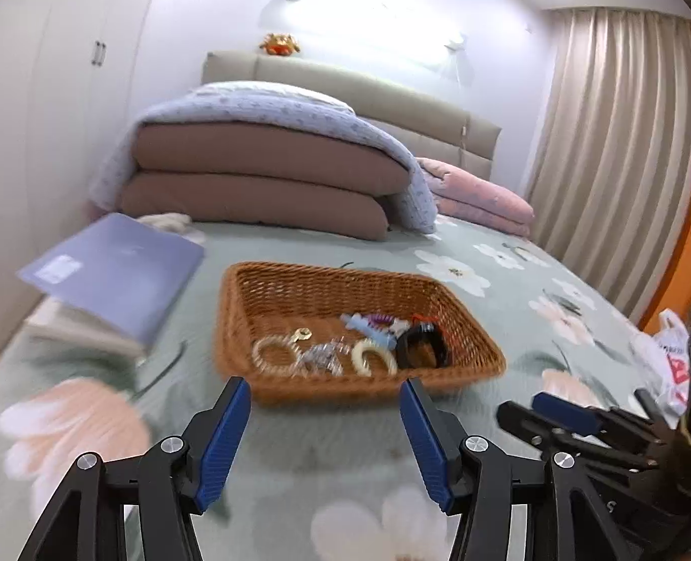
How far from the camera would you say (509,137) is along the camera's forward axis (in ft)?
6.504

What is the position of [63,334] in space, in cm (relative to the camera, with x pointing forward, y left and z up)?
(23.1, 30.8, -5.3)

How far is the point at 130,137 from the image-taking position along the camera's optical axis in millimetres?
472

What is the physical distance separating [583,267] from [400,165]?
1632mm

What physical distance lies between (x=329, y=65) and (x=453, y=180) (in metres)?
0.960

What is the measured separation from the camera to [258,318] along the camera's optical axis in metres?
0.350

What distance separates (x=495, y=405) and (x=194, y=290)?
0.416m

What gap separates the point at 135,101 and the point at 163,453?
7.005ft

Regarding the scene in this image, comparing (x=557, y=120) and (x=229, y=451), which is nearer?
(x=229, y=451)

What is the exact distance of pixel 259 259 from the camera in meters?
0.510

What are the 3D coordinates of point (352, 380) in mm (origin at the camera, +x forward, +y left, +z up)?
(230, -6, -77)

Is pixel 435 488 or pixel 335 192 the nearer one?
pixel 435 488

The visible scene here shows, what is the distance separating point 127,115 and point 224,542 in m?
2.127

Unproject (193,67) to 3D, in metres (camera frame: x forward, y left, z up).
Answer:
(1.368, 0.871, 1.299)

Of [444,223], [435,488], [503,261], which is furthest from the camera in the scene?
[444,223]

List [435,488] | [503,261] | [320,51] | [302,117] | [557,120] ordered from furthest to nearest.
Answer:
1. [557,120]
2. [320,51]
3. [503,261]
4. [302,117]
5. [435,488]

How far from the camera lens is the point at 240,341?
268 millimetres

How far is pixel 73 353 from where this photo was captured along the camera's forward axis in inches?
8.92

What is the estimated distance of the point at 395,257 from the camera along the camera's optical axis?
2.188ft

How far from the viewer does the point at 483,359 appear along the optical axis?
31.8 centimetres

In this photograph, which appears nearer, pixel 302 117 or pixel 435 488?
pixel 435 488

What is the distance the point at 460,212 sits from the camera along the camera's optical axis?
1351 mm

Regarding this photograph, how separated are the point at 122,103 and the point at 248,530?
81.29 inches
